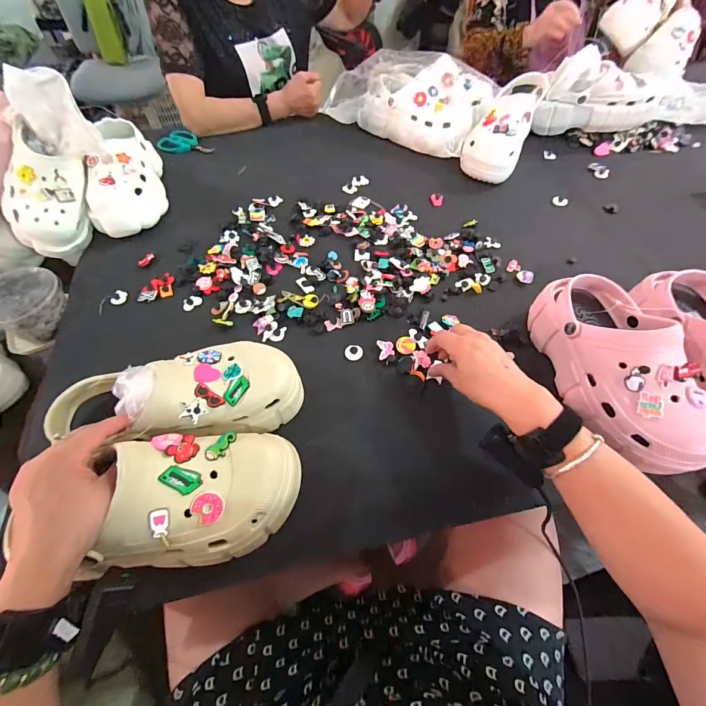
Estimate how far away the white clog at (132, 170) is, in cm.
64.8
